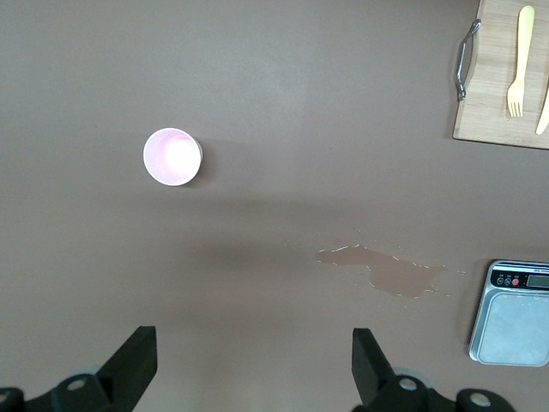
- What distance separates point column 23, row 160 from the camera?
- 51 cm.
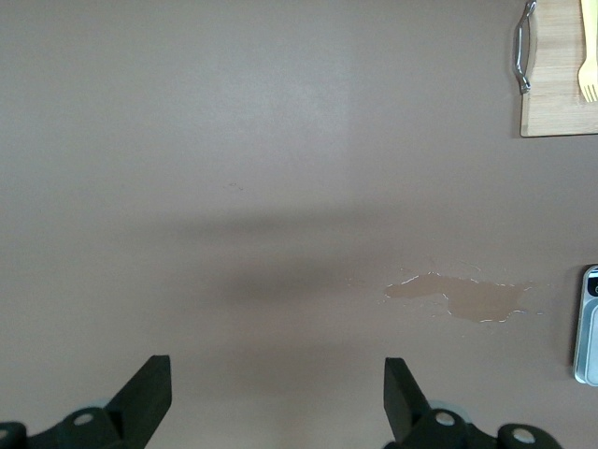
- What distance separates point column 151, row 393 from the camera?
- 13 cm.
